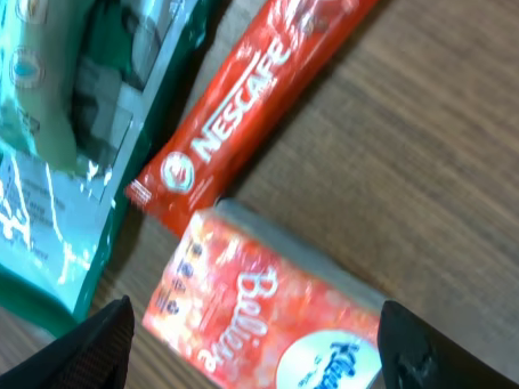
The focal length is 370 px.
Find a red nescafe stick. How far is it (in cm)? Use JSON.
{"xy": [259, 92], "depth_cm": 12.3}
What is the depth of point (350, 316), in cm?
10.6
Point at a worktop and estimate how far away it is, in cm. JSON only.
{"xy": [487, 128], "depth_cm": 11.2}
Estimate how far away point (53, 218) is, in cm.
15.9
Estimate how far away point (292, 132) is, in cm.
13.2
